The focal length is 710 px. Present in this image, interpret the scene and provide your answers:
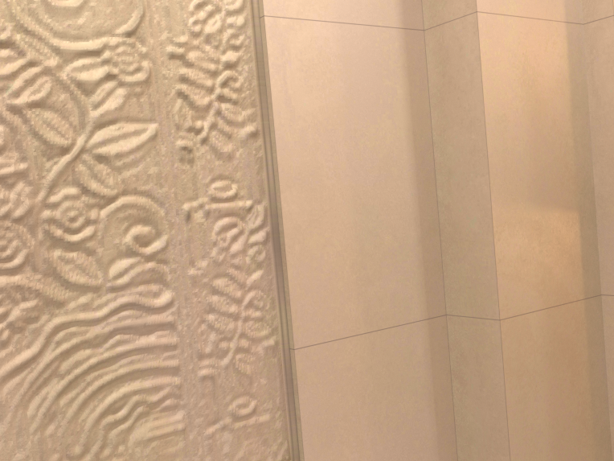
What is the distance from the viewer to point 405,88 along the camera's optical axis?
157cm

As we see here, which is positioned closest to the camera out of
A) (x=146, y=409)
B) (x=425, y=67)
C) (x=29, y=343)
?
(x=29, y=343)

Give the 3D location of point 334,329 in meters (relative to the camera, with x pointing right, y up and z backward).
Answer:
(0.06, -0.20, -1.44)

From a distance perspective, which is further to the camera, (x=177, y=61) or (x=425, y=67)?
(x=425, y=67)

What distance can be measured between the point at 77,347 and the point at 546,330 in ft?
3.31

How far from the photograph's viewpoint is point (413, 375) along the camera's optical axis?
1.56m

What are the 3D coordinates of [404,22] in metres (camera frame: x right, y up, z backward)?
(0.21, 0.45, -1.57)

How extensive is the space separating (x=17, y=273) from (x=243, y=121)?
498mm

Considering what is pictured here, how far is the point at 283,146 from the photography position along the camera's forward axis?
1.37m

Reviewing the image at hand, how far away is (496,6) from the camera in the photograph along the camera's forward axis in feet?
4.98

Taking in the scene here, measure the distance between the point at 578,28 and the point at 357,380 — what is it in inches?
38.0

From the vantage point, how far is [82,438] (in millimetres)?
1161

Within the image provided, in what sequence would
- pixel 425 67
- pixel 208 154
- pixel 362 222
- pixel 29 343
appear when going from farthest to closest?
1. pixel 425 67
2. pixel 362 222
3. pixel 208 154
4. pixel 29 343

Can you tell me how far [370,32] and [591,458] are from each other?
1.11m

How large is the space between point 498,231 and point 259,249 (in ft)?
1.68

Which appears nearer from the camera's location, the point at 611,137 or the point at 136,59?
the point at 136,59

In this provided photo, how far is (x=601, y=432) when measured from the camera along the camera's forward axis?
1.71 meters

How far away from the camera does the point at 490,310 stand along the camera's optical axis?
1.52 metres

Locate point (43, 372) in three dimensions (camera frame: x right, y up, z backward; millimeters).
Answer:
(-422, -227, -1128)

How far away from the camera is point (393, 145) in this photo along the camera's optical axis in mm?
1541

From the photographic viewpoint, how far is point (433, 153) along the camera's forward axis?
1612 mm

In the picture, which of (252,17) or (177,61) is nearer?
(177,61)

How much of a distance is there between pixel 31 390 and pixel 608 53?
4.63 ft
